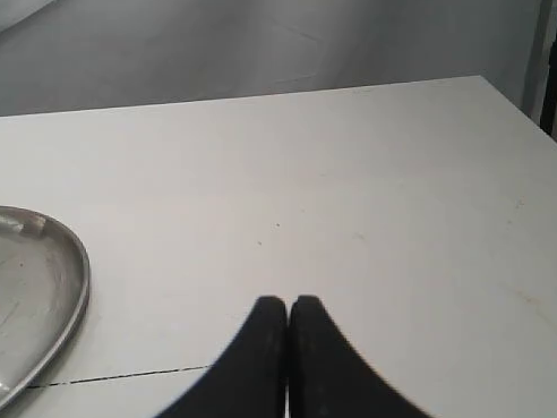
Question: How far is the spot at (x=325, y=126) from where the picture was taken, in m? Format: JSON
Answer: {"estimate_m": 0.614}

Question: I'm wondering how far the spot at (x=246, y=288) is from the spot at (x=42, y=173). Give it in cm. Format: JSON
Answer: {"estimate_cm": 27.5}

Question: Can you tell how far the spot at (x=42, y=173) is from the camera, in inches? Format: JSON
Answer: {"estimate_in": 21.7}

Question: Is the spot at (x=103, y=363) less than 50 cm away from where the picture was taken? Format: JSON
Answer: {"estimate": true}

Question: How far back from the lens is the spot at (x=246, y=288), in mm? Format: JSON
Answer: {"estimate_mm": 396}

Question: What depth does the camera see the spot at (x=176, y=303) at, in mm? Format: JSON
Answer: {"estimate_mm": 386}

